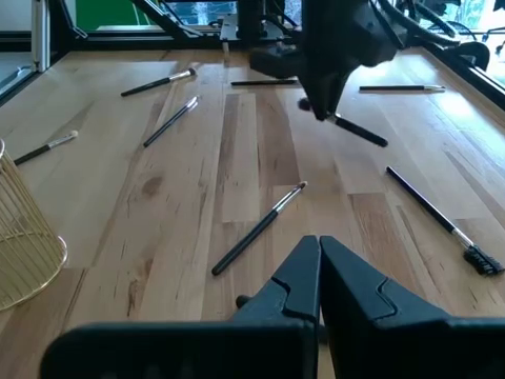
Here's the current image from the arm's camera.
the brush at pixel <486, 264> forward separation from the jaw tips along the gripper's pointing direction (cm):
13.9
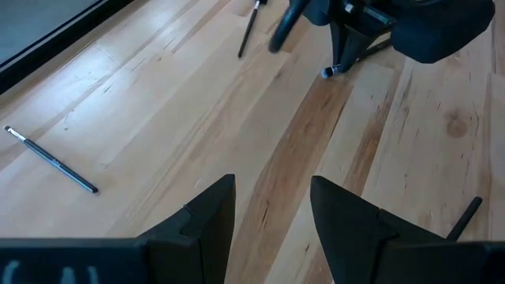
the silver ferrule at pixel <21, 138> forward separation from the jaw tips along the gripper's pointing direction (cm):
15.0
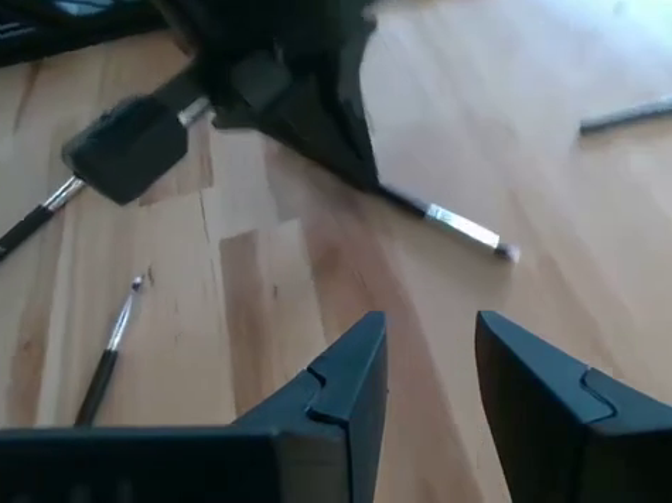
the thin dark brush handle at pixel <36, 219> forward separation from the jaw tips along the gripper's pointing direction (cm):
15.2
